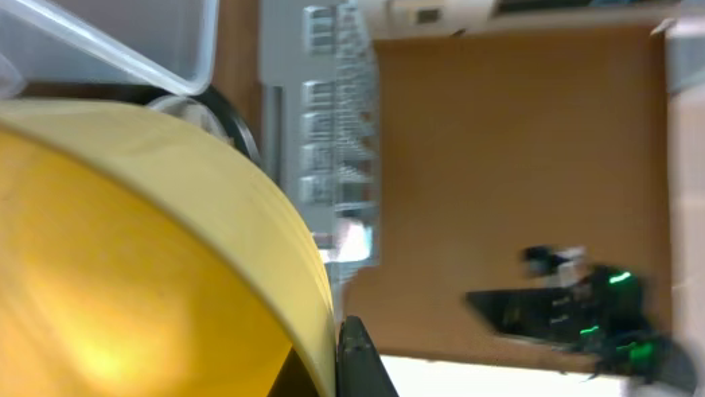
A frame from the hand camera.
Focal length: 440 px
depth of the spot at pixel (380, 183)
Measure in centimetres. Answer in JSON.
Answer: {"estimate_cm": 117.6}
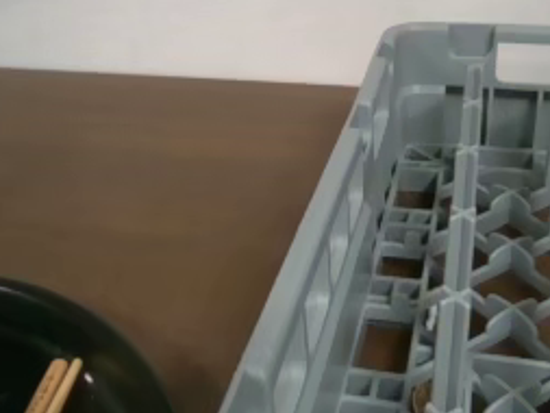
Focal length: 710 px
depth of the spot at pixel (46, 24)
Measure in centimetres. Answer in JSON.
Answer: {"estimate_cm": 69.2}
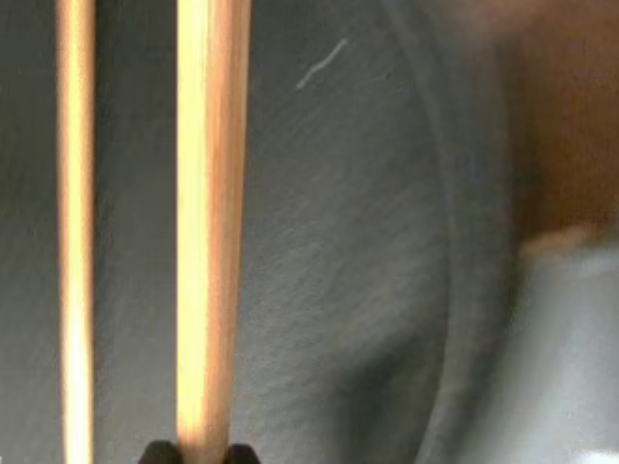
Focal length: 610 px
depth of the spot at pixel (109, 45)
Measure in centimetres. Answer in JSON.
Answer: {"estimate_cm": 16.9}
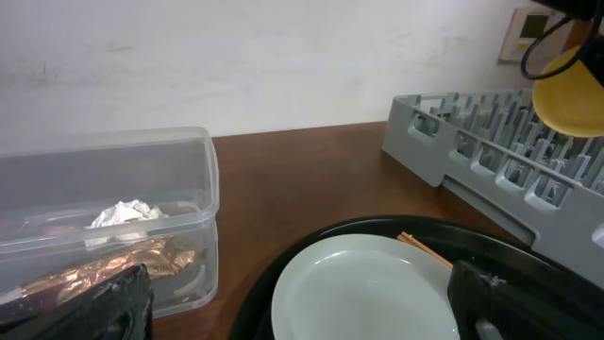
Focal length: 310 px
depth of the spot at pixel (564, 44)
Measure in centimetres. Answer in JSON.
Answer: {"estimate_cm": 86.8}
